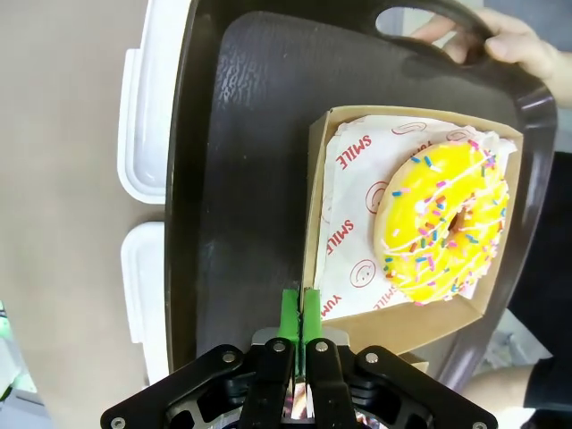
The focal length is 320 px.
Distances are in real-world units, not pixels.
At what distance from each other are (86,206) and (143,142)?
11.6cm

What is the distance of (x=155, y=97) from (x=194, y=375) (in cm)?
33.6

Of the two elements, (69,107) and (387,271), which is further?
(69,107)

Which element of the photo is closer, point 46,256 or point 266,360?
point 266,360

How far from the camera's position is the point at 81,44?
298mm

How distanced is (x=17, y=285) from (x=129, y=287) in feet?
0.671

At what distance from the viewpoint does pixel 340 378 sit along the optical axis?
0.084m

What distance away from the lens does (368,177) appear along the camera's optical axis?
146 millimetres

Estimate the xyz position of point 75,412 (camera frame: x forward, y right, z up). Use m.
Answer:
(0.450, -0.407, -0.365)

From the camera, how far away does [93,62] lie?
1.016 feet

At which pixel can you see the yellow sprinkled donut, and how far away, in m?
[445, 223], 0.144 m

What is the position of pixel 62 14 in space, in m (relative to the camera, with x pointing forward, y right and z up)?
(0.275, -0.285, 0.263)

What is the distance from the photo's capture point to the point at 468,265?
158 millimetres

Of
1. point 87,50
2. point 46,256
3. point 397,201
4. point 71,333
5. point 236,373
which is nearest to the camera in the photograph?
point 236,373

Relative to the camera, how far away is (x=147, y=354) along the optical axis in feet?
1.410

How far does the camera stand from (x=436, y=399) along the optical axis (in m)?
0.076

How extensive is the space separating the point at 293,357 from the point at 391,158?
0.324 feet

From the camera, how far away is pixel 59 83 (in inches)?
12.03
